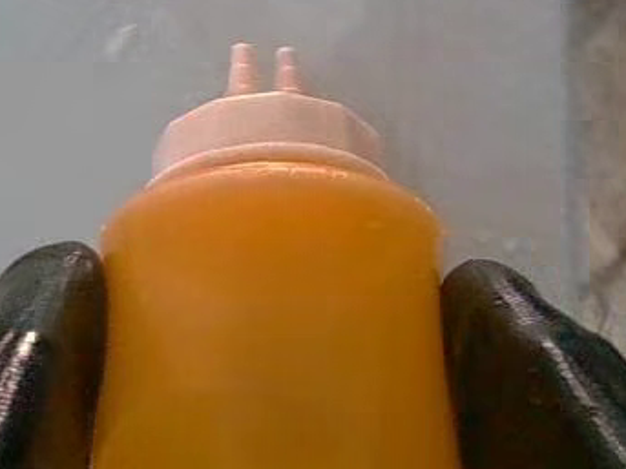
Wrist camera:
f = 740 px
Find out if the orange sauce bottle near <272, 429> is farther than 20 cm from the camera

no

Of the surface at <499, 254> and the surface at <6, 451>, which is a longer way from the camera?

the surface at <499, 254>

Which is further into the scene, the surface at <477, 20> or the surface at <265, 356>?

the surface at <477, 20>

